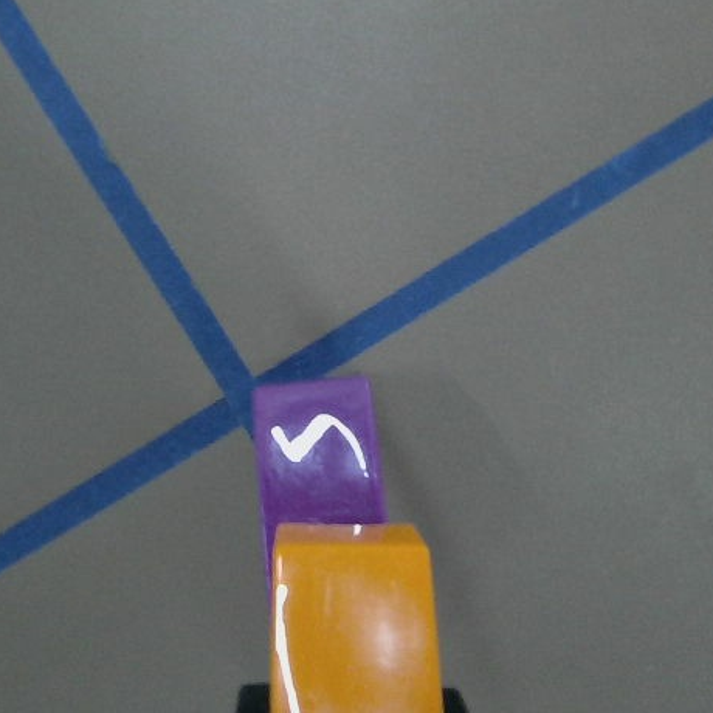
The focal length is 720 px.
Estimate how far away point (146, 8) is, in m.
0.21
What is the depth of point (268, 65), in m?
0.21
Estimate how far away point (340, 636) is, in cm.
13.6
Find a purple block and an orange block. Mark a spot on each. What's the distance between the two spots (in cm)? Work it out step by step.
Purple block: pixel (315, 427), depth ~ 17.9 cm
Orange block: pixel (354, 592), depth ~ 13.9 cm
Difference in the image plane ~ 2.8 cm
Depth difference = 17.9 - 13.9 = 4.0 cm
Straight-line distance = sqrt(difference in the image plane**2 + depth difference**2) = sqrt(2.8**2 + 4.0**2) = 4.9 cm
